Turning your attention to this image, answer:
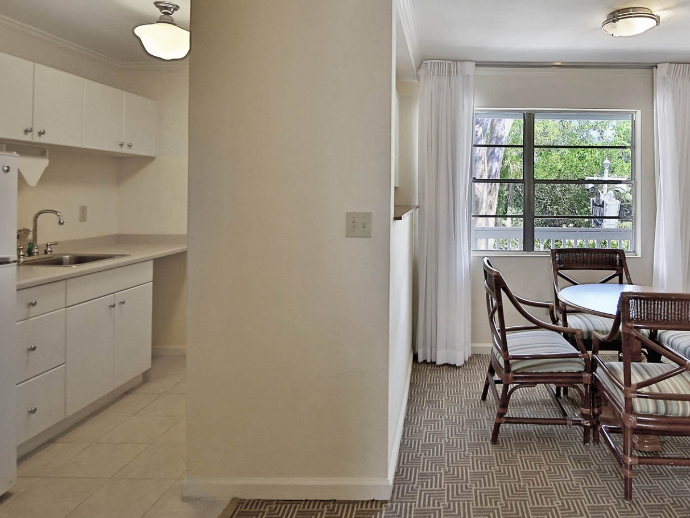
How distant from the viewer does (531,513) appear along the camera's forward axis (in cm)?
203

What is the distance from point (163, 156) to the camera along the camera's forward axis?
169 inches

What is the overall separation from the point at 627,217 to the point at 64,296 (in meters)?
3.95

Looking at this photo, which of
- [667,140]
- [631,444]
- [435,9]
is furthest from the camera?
[667,140]

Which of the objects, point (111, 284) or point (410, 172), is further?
point (410, 172)

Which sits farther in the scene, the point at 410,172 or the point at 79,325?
the point at 410,172

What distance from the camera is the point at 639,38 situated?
10.8 feet

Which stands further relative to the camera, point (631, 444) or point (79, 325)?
point (79, 325)

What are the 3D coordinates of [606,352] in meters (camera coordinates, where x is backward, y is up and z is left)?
(-4.08, -0.76, -2.14)

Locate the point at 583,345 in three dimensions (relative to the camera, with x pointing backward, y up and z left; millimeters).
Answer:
(-2613, -451, -1248)

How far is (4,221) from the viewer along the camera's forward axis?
89.6 inches

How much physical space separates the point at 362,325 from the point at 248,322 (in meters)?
0.46

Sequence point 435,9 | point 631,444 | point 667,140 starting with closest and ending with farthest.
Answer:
point 631,444
point 435,9
point 667,140

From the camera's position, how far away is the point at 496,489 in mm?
2228

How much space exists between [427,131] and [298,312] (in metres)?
2.27

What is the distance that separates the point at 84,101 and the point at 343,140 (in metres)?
2.17

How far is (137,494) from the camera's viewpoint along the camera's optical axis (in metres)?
2.35

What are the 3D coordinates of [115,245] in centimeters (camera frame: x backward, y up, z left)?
(-426, 10, 171)

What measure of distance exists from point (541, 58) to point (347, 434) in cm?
314

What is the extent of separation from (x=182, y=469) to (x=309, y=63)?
1902mm

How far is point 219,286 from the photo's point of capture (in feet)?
7.34

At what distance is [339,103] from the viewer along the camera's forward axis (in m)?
2.13

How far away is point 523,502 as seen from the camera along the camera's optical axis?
6.91 ft
